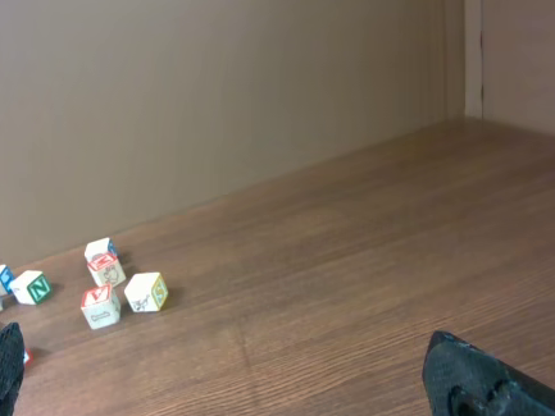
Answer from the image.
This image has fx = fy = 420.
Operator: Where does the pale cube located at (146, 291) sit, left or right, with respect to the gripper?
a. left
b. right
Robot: a
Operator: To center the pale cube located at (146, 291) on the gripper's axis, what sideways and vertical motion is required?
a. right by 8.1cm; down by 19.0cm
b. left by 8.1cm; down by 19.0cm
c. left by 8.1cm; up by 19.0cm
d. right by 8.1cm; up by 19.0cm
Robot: b
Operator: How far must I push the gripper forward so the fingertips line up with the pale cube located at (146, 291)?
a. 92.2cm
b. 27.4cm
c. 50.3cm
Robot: b
